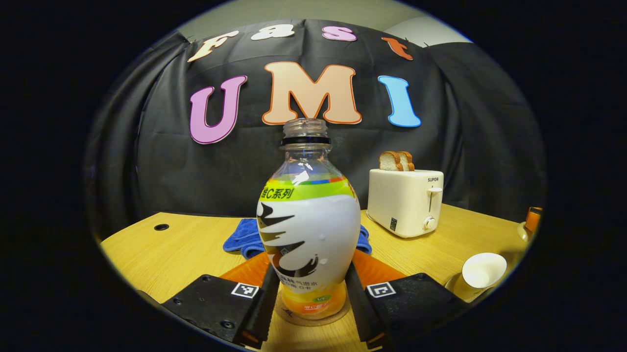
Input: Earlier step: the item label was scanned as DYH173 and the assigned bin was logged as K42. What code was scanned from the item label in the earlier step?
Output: DYH173
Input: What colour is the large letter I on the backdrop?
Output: blue
Input: Estimate the true distance between the spot at 311,187 and the cream toaster at 405,201. Answer in cm.
Output: about 31 centimetres
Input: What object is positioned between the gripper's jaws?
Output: a plastic bottle
Input: Compute the depth of the cream toaster at 405,201 in camera coordinates. Answer in cm.
Output: about 30 centimetres
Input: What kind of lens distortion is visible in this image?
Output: fisheye distortion
